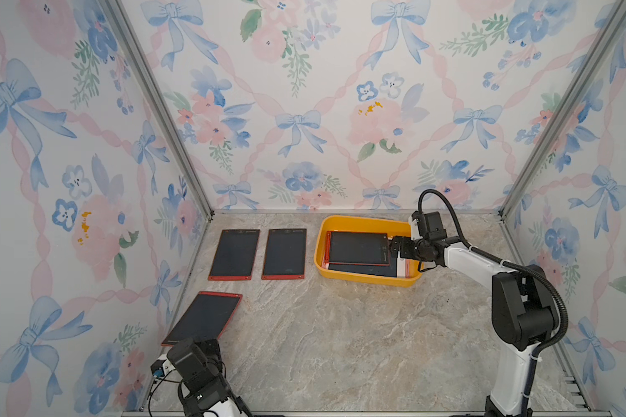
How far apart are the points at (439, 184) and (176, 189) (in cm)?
93.6
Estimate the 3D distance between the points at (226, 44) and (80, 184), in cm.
50.2
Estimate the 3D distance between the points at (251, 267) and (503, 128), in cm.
94.3
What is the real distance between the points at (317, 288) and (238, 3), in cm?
79.0
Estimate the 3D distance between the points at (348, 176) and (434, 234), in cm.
45.7
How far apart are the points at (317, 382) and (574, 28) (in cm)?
112.1
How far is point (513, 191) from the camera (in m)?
1.17
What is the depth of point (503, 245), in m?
1.15
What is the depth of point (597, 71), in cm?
82.2
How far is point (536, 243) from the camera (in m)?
1.08
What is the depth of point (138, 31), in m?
0.78
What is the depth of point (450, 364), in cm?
86.3
